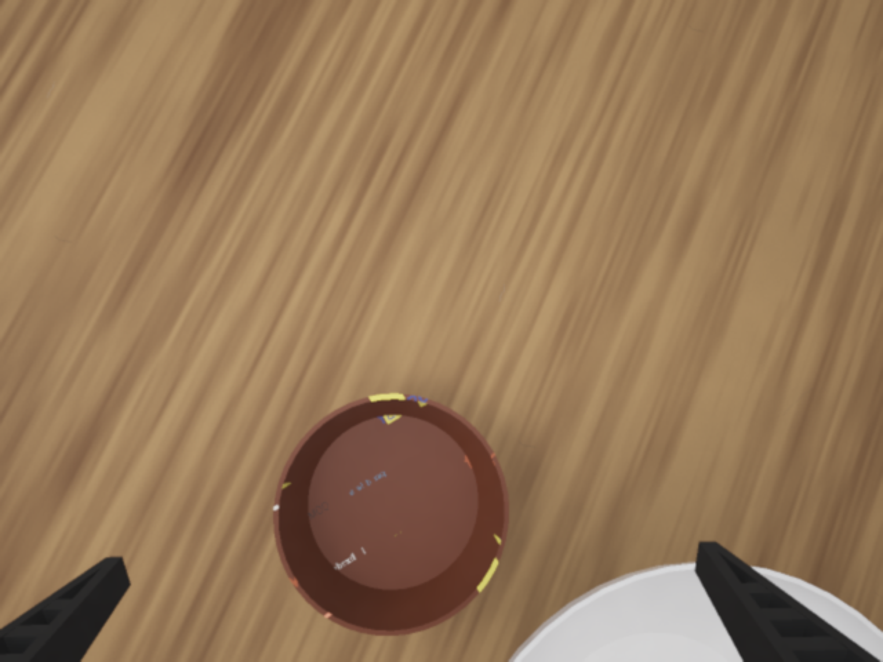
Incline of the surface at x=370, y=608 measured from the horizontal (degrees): 67 deg
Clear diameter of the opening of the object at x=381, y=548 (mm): 63 mm
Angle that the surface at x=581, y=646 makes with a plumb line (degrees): 55 deg
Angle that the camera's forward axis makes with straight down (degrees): 7 deg
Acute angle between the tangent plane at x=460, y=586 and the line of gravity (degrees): 22 deg
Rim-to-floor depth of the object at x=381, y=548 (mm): 13 mm
